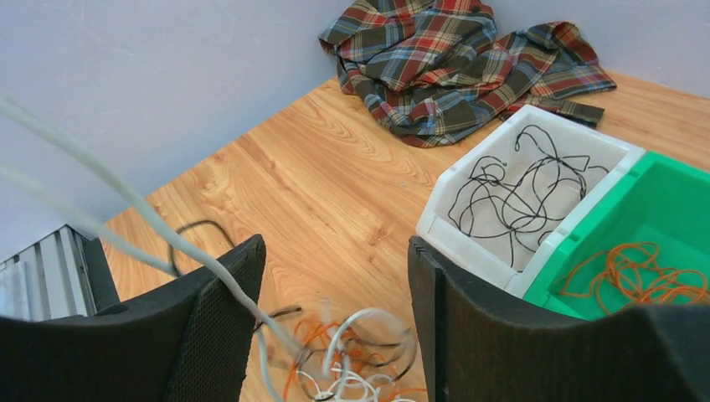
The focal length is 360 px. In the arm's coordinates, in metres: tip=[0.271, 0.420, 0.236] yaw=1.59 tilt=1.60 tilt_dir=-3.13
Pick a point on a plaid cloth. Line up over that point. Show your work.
Plaid cloth: at (437, 77)
Spot straight below the gripper: (396, 390)
Gap right in the picture ≈ 0.100 m
Gap up in the picture ≈ 0.403 m
Picture right, in the arm's axes = (cos(yaw), sin(yaw)) = (cos(1.59), sin(1.59)) = (-0.019, 1.000)
Picture up, in the arm's axes = (-sin(yaw), cos(yaw)) = (-1.000, -0.019)
Move = gap right · picture right + gap up · picture up = 0.100 · (-0.019, 1.000) + 0.403 · (-1.000, -0.019) = (-0.405, 0.092) m
Target = tip + move = (0.271, 0.420) + (-0.405, 0.092) = (-0.134, 0.512) m
Length of the move = √((-0.405)² + 0.092²) = 0.415 m
Lined up to begin with (within 0.02 m)? 0.415 ≥ 0.02, so no
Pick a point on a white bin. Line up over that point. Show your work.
White bin: at (466, 209)
Spot straight below the gripper: (396, 390)
Gap right in the picture ≈ 0.095 m
Gap up in the picture ≈ 0.175 m
Picture right, in the arm's axes = (cos(yaw), sin(yaw)) = (cos(1.59), sin(1.59)) = (-0.019, 1.000)
Picture up, in the arm's axes = (-sin(yaw), cos(yaw)) = (-1.000, -0.019)
Move = gap right · picture right + gap up · picture up = 0.095 · (-0.019, 1.000) + 0.175 · (-1.000, -0.019) = (-0.177, 0.092) m
Target = tip + move = (0.271, 0.420) + (-0.177, 0.092) = (0.094, 0.512) m
Length of the move = √((-0.177)² + 0.092²) = 0.199 m
Lined up to begin with (within 0.02 m)? 0.199 ≥ 0.02, so no
